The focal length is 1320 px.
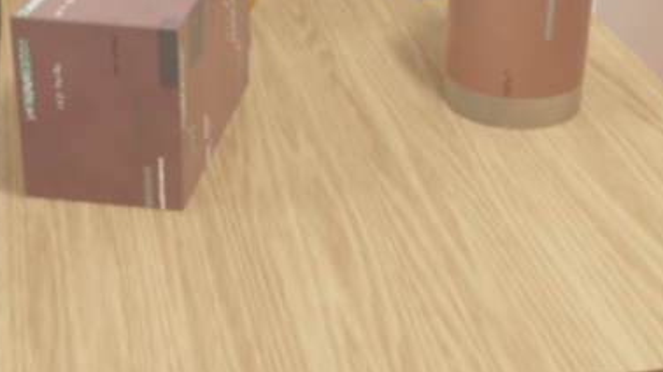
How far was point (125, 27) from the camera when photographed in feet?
1.575

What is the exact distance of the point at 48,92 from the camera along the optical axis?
49.8cm

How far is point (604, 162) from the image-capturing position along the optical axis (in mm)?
556

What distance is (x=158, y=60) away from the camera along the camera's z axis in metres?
0.484

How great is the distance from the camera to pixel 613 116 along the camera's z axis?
1.949ft

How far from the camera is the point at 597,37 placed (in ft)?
2.213

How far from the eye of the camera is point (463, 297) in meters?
0.467
